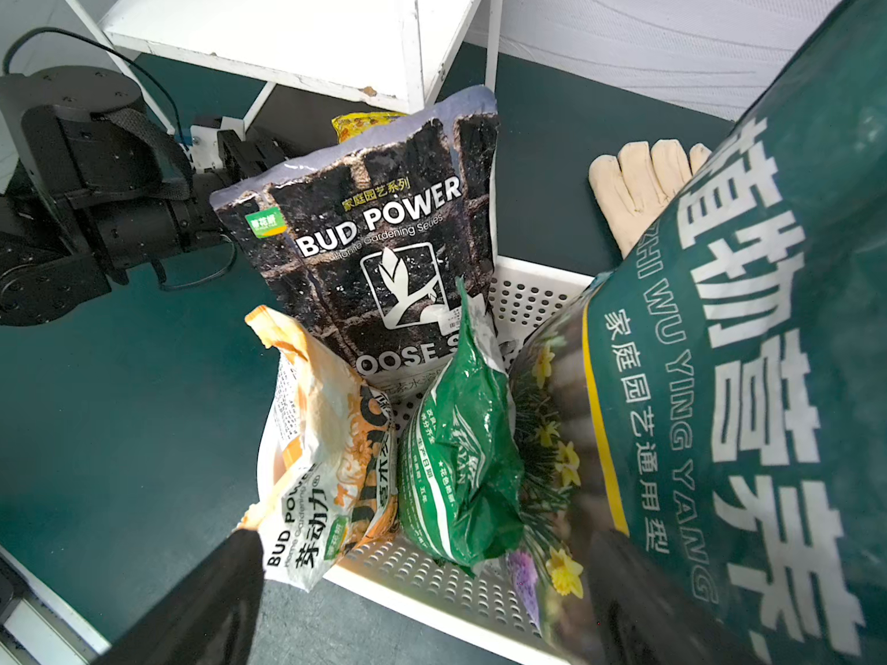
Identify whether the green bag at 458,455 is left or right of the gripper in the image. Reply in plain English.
Right, no doubt.
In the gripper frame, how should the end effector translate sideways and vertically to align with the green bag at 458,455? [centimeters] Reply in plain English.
It's 1.9 centimeters right and 4.2 centimeters down.
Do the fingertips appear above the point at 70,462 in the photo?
No.
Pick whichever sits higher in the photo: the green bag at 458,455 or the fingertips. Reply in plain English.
The green bag at 458,455 is higher in the photo.
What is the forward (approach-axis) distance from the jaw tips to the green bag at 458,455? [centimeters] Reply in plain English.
That'd be 7.8 centimeters.
